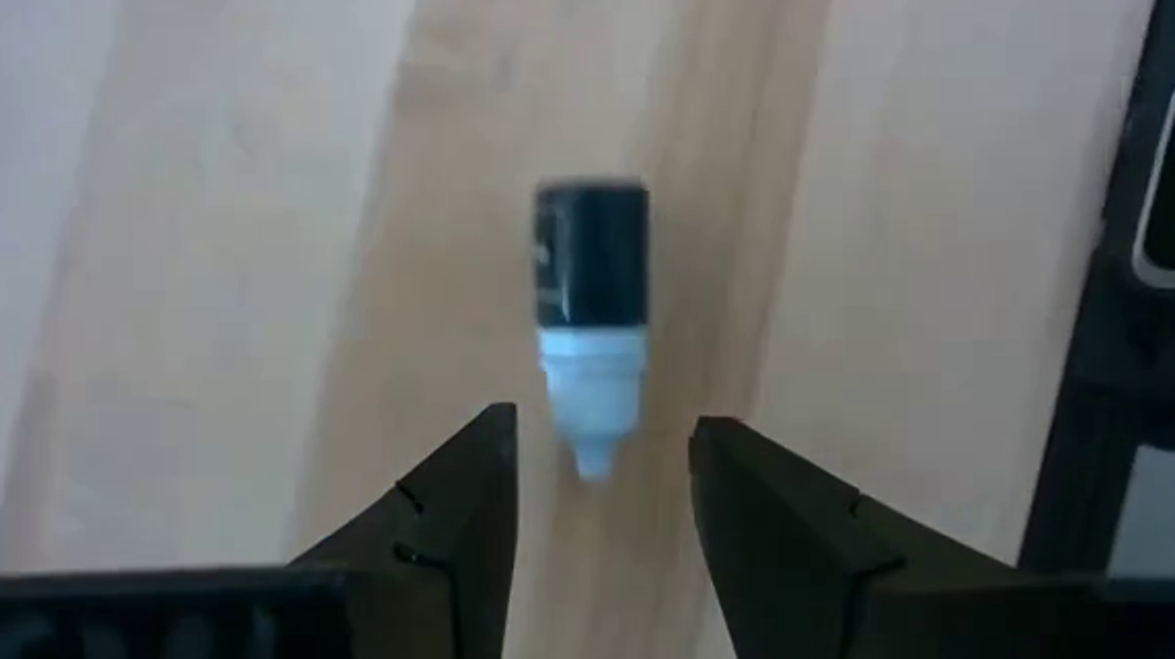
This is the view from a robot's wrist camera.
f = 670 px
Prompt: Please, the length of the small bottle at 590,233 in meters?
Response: 0.050 m

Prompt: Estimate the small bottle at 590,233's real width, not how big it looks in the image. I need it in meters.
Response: 0.017 m

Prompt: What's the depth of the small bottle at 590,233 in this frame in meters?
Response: 0.104 m

